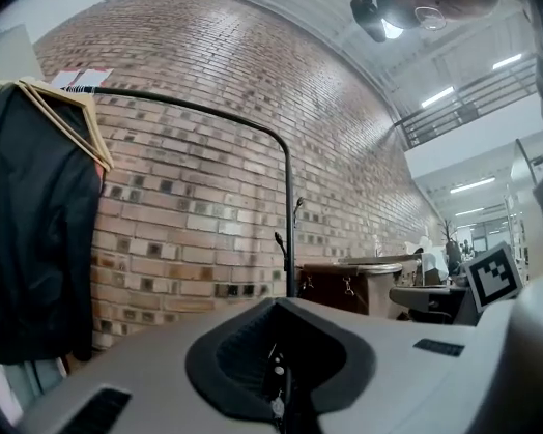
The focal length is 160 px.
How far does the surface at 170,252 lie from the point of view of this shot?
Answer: Roughly 499 mm.
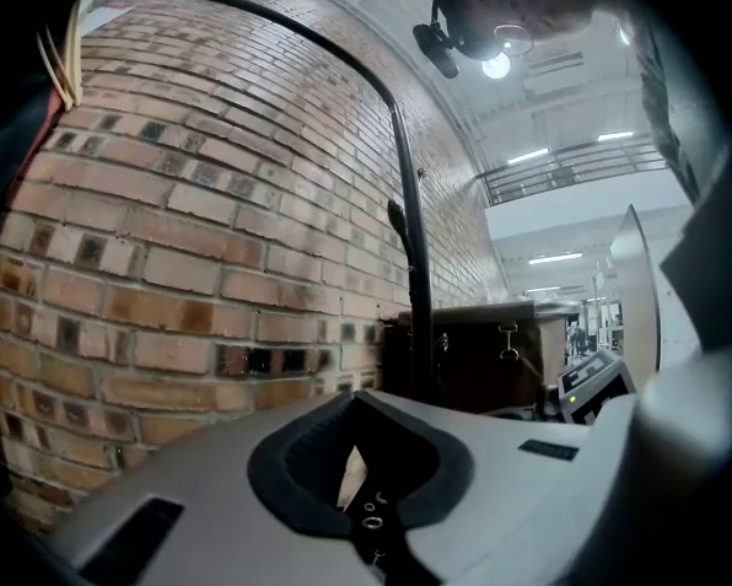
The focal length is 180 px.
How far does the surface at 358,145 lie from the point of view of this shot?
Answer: Roughly 542 mm.
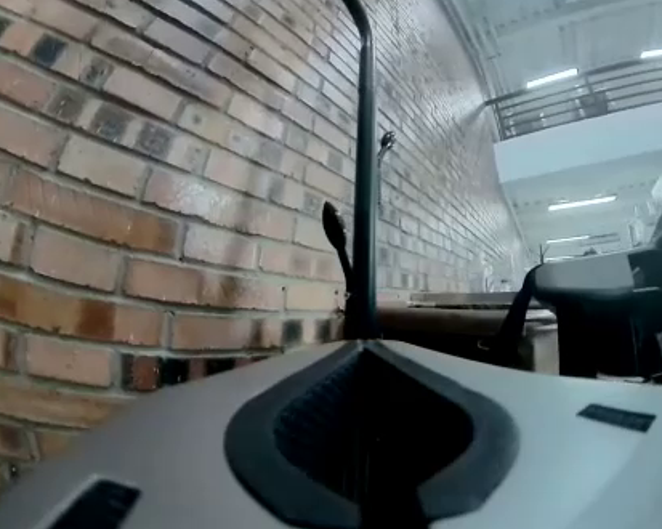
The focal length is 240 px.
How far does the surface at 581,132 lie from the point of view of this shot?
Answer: Roughly 2008 mm.
